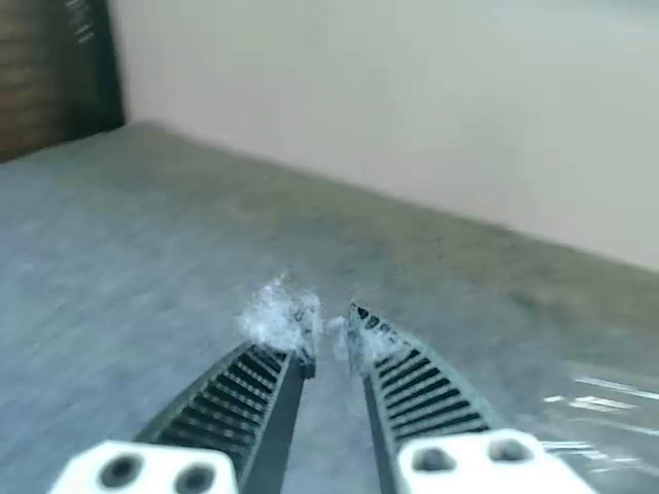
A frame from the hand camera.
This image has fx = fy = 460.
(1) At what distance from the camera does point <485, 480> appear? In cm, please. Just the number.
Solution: 7
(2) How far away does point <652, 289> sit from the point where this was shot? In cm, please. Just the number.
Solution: 42
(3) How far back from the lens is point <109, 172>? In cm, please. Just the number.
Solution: 50
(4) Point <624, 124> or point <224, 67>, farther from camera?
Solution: point <224, 67>
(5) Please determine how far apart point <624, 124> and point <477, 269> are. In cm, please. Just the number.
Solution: 17
